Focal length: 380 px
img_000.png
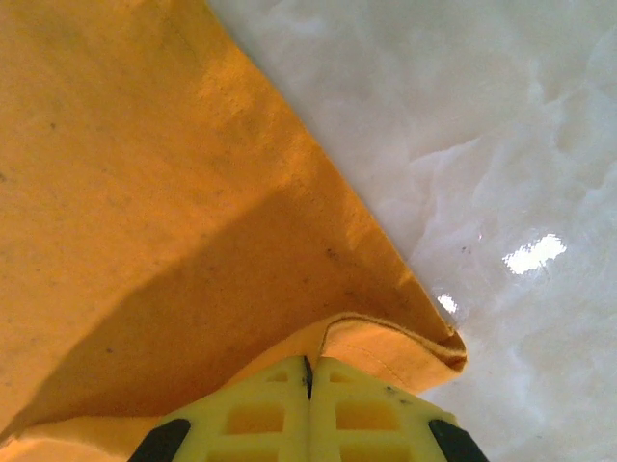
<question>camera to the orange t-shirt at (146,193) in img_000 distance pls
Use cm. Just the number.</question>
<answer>14.3</answer>
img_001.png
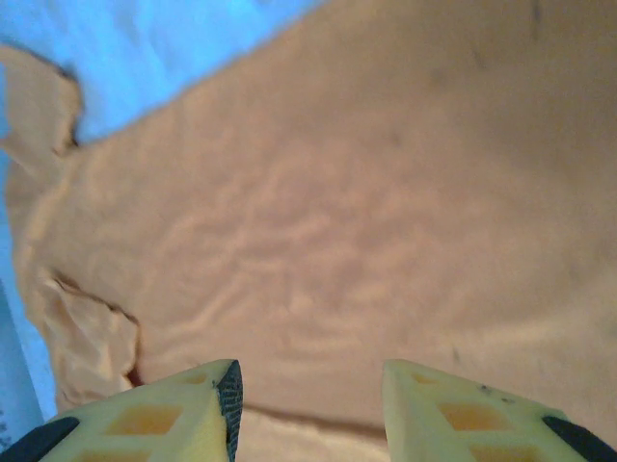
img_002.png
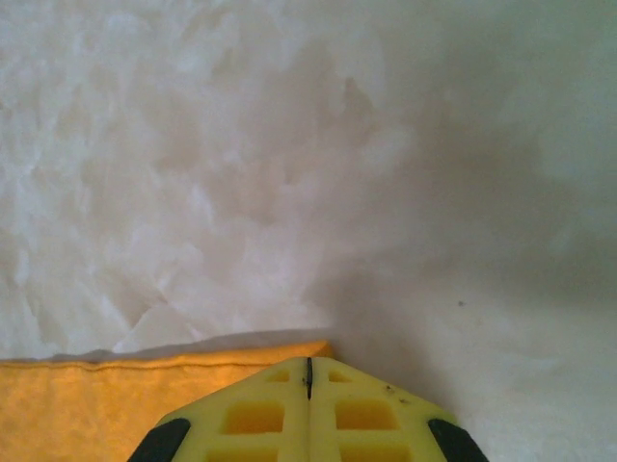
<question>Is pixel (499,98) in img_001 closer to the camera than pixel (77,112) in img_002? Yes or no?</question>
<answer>yes</answer>
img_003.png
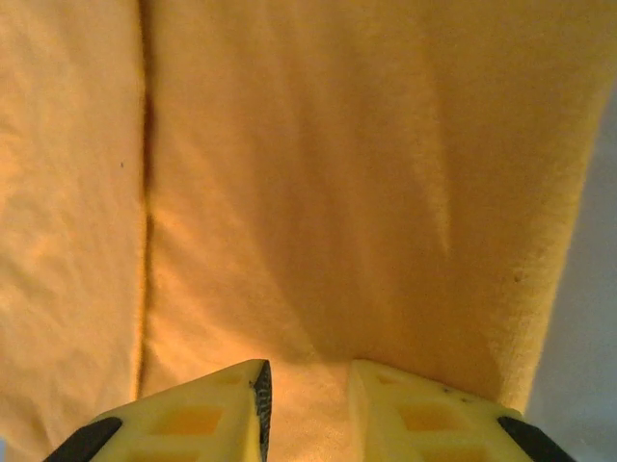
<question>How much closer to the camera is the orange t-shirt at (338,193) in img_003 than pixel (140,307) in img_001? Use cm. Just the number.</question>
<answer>25.7</answer>
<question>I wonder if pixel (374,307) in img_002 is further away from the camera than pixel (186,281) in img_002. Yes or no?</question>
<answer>no</answer>
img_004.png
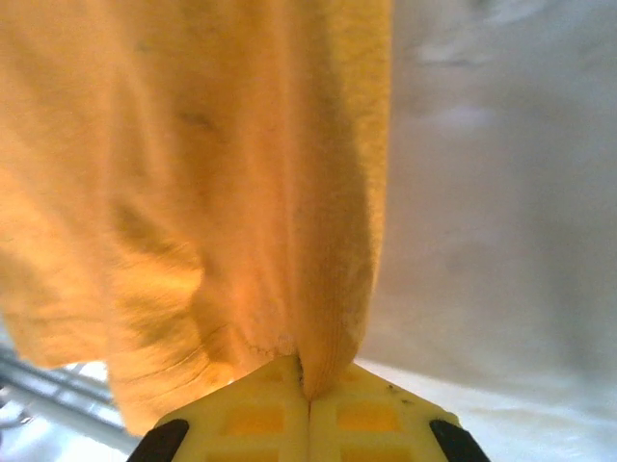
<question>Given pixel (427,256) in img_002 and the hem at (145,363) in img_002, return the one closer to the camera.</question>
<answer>pixel (427,256) in img_002</answer>
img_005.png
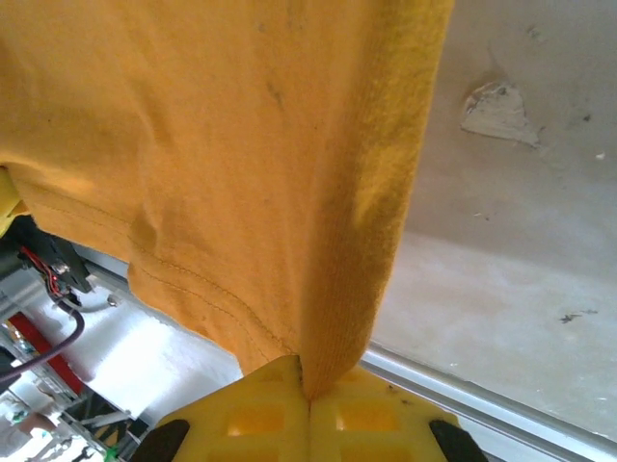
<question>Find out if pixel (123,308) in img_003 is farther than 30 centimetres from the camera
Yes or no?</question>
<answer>no</answer>
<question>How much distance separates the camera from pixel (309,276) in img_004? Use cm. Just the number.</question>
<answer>8.7</answer>
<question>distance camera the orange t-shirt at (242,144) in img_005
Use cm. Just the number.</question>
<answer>11.2</answer>
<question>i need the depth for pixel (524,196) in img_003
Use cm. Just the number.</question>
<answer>6.5</answer>
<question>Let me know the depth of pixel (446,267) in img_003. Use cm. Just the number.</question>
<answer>7.2</answer>
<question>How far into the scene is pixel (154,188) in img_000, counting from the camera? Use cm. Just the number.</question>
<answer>14.1</answer>
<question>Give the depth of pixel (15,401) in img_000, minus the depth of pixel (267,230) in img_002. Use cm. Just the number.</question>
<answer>4.5</answer>
